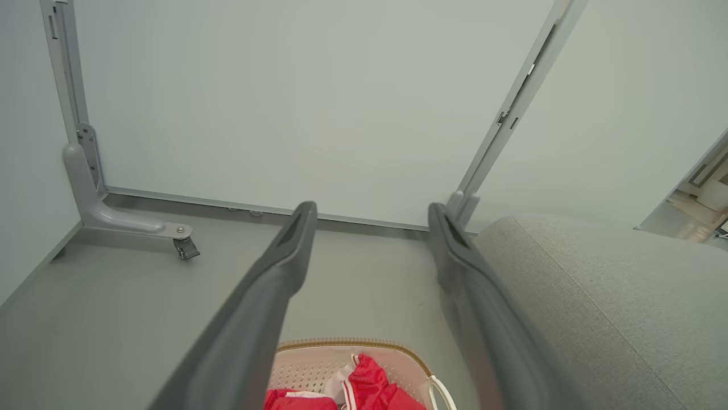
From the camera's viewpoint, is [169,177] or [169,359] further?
[169,177]

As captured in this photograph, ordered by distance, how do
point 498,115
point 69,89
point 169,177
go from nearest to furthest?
point 69,89 → point 169,177 → point 498,115

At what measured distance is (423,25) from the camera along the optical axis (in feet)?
1.962

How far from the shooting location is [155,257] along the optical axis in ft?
2.068

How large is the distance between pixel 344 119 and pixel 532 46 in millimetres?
497

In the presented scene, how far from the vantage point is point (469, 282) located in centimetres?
7.4

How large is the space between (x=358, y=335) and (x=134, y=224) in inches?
21.64

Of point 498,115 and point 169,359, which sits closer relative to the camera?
point 169,359

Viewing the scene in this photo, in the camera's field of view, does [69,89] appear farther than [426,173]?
No

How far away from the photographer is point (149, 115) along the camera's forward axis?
23.17 inches

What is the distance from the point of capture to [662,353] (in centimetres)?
36.1

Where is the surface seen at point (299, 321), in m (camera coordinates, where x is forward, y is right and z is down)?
(0.613, -0.143, 0.276)

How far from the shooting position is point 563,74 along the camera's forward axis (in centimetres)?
72.3

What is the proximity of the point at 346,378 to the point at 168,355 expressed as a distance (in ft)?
1.069

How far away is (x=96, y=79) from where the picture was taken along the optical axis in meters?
0.530

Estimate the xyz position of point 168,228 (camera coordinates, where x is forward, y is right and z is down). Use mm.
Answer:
(622, -444, 72)

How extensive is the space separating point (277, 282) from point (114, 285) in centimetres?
70.4

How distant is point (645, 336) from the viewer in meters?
0.384

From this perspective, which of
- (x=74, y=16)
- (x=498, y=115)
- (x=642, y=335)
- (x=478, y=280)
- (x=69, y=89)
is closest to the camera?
(x=478, y=280)

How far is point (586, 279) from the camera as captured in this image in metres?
0.472

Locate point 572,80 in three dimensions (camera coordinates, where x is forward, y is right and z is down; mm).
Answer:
(736, 568, -319)

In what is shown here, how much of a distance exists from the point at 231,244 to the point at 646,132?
1347 millimetres

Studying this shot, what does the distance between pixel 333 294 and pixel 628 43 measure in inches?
40.22
